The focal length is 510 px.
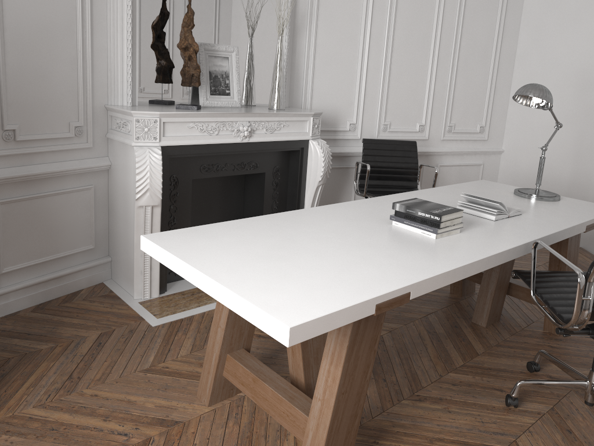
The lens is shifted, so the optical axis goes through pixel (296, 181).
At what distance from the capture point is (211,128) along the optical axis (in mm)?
3241

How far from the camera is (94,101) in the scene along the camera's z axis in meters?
3.11

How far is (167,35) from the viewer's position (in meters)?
3.32

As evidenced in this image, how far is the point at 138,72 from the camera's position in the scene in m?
3.24

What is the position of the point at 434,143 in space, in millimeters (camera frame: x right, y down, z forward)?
(1317, -365, 4903)

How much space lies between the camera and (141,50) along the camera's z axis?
10.6ft

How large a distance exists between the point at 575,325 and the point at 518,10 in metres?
3.87

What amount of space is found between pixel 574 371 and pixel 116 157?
271cm

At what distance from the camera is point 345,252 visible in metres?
1.96

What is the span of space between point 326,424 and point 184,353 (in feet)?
3.61

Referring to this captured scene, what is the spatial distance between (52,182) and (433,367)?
7.67ft

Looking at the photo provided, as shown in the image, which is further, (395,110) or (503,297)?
(395,110)

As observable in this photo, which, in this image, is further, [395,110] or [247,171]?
[395,110]

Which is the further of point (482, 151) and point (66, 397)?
point (482, 151)

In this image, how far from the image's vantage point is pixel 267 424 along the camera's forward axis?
2092 millimetres

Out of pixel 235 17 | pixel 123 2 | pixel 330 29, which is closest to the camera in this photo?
pixel 123 2

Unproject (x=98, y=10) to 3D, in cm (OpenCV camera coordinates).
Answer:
(-118, -101, 303)

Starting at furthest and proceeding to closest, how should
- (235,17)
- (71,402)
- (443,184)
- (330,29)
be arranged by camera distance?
(443,184)
(330,29)
(235,17)
(71,402)

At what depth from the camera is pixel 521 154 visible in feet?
16.9

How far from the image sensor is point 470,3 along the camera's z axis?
474cm

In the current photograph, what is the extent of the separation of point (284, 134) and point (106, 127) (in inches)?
46.5

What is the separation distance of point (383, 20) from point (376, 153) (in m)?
1.15

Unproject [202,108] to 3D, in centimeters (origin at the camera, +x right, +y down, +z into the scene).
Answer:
(-63, -49, 345)
